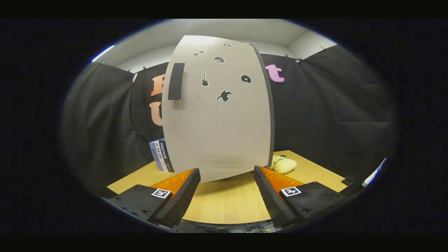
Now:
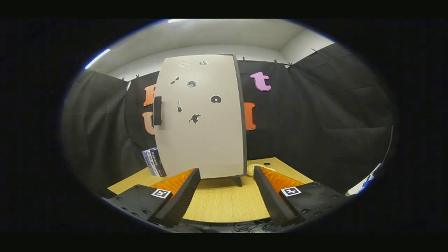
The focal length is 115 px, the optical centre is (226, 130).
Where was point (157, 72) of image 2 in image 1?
[166, 63]
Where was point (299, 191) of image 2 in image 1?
on the gripper
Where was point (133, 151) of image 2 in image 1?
[138, 145]
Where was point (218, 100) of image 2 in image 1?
[248, 80]
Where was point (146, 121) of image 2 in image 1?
[153, 111]
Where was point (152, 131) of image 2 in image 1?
[159, 122]
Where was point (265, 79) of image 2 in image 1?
[278, 72]
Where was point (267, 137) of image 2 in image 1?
[281, 129]
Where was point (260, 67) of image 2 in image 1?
[272, 60]
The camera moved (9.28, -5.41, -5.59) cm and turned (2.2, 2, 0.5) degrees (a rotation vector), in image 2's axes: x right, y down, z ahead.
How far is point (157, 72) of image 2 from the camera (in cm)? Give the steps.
Same point in image 1: (166, 63)
Lens distortion: too large to triangulate
Depth by eye ~ 101.2 cm
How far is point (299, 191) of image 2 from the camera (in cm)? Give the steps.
Same point in image 1: it moves with the camera, so can't triangulate
Depth by eye ~ 7.1 cm
